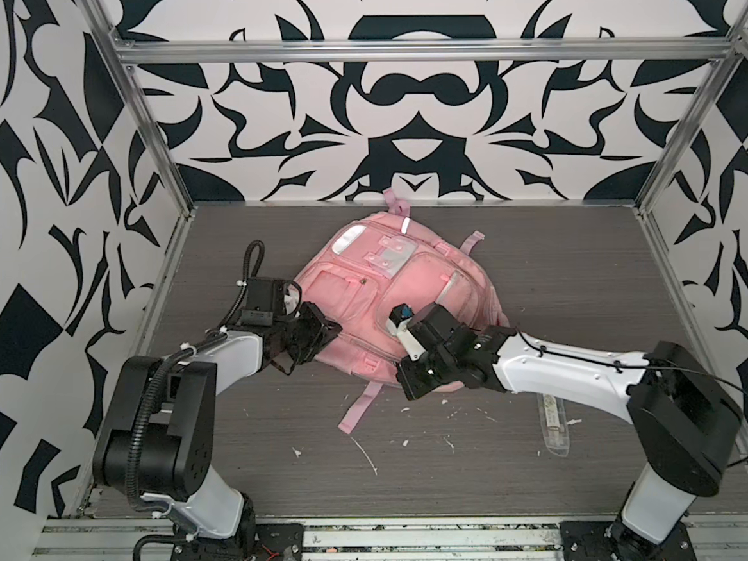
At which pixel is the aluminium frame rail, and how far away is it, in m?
(77, 551), 0.766 m
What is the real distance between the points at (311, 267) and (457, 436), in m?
0.450
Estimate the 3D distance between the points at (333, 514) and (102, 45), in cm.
95.2
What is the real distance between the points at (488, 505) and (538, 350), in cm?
36.4
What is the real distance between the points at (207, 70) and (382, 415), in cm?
77.6
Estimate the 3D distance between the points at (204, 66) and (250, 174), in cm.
28.1
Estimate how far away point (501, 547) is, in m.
0.768
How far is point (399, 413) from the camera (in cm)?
90.2
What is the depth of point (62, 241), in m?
0.828
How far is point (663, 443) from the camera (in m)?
0.472
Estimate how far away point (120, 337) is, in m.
1.014
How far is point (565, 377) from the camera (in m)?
0.551
